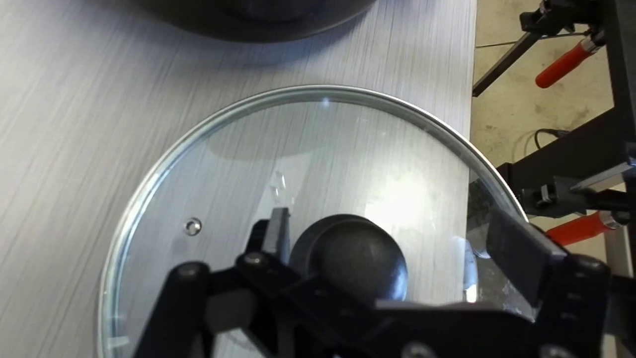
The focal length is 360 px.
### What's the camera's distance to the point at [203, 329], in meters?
Around 0.090 meters.

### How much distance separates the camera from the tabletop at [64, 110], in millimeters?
It's about 235 millimeters away.

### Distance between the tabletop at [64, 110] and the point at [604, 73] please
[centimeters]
It's about 201.9 centimeters.

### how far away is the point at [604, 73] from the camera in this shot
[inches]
63.2 inches.

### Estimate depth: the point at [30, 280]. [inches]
It's 7.9 inches away.

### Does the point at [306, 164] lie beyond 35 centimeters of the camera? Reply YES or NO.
NO

